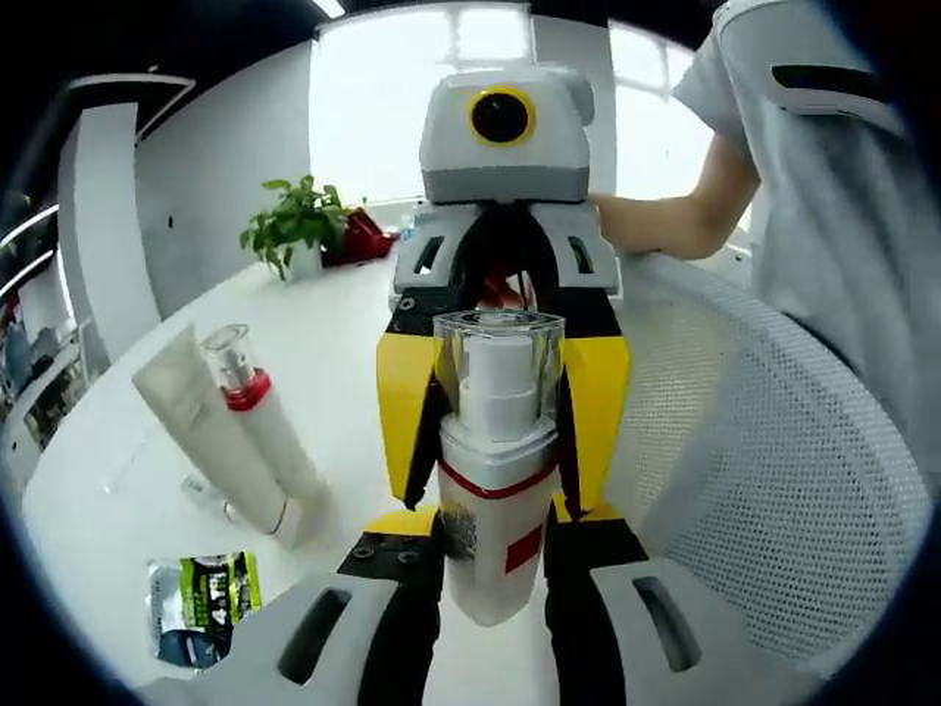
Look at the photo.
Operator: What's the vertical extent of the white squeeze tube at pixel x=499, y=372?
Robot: It stands 204 mm high.
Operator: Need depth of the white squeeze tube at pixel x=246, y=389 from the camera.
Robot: Maybe 171 mm.
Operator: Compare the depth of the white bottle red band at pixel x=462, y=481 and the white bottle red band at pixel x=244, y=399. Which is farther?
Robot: The white bottle red band at pixel x=244, y=399 is more distant.
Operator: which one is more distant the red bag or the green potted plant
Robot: the red bag
